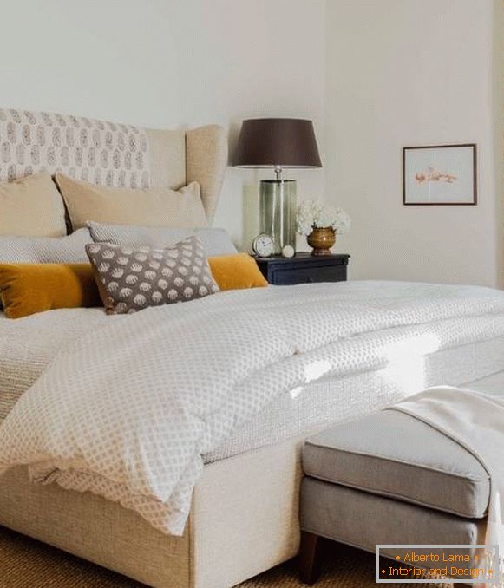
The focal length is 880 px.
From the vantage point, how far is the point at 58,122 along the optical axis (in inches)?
153

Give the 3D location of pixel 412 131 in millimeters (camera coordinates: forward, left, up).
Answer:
(5414, -984, 998)

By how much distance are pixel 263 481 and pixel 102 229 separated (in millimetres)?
1633

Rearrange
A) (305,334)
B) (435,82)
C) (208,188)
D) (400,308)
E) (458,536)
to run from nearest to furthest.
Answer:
(458,536)
(305,334)
(400,308)
(208,188)
(435,82)

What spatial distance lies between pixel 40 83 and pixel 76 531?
2.36 metres

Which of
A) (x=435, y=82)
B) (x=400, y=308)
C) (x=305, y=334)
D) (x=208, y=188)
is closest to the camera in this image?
(x=305, y=334)

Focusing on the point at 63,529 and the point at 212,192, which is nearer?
the point at 63,529

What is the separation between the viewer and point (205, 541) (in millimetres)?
2023

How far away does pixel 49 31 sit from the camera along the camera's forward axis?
13.1 feet

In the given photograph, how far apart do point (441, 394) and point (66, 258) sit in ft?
4.97

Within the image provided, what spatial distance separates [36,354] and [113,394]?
474 mm

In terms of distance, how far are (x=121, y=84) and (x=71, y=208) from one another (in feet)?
3.10

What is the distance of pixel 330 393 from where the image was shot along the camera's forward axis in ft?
7.89

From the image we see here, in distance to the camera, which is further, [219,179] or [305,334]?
[219,179]

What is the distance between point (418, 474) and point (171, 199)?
7.85 feet

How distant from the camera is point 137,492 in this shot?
6.14ft

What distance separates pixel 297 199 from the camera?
5.61 meters

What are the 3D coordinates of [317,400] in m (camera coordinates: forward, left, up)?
(2.36, -0.18, -0.28)

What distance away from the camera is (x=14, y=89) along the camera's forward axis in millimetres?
3850

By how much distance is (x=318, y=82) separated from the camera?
5707mm

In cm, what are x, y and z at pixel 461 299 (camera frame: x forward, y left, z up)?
(310, -74, -2)

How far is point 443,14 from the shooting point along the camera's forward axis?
524 centimetres

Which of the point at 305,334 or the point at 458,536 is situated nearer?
the point at 458,536
